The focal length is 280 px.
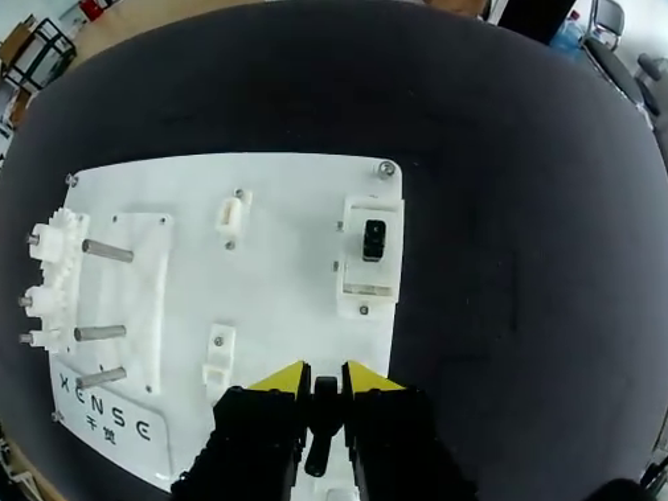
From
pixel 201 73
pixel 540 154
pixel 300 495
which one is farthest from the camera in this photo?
pixel 201 73

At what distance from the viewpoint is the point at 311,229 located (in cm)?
15.5

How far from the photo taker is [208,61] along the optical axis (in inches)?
7.77

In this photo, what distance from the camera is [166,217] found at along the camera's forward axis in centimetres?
15.4

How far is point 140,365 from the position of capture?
5.40 inches

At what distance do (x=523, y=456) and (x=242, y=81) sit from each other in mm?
367

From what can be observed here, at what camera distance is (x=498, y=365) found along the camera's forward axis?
14.5 centimetres

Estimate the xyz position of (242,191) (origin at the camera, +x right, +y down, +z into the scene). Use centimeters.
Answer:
(-5.4, -3.6, 15.8)

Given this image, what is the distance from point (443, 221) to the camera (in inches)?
6.42

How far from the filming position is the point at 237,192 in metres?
0.16

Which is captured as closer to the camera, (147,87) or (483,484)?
(483,484)

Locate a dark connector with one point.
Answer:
(322, 436)

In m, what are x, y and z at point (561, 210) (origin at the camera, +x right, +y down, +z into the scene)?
(0.174, -0.033, 0.161)

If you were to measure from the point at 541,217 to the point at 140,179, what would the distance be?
0.964 feet

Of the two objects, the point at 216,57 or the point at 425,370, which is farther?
the point at 216,57

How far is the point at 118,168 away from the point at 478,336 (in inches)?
11.45

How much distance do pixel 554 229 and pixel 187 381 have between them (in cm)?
27.1

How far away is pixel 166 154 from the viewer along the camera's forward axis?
18.0 centimetres
